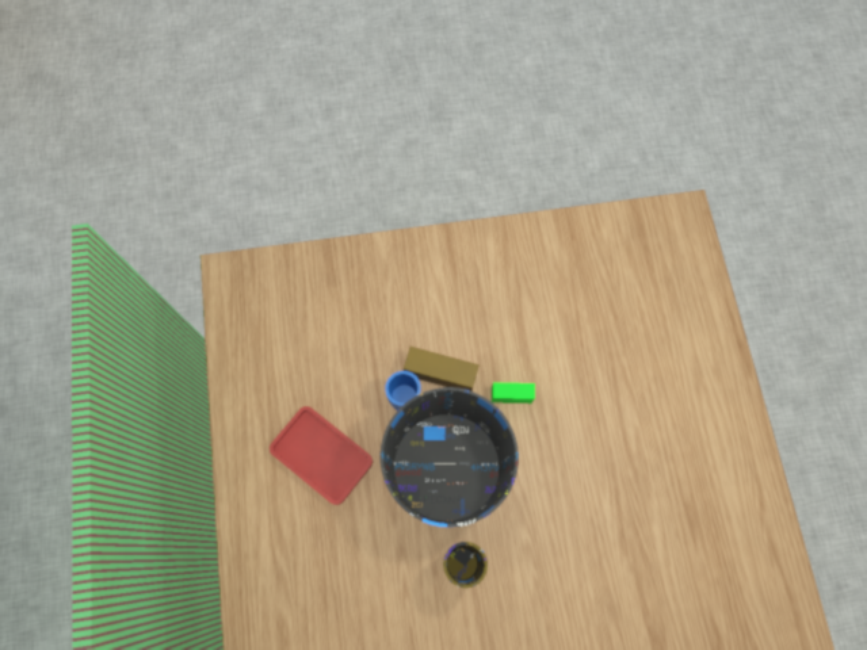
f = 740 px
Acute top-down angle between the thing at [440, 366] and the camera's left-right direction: 15 degrees
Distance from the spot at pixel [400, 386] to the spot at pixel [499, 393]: 5.2 inches
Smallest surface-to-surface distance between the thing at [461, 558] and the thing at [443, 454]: 0.7 inches
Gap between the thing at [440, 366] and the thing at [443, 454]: 1.1 inches
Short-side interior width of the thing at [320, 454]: 2.7 inches
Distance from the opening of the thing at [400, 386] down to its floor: 2.2 inches
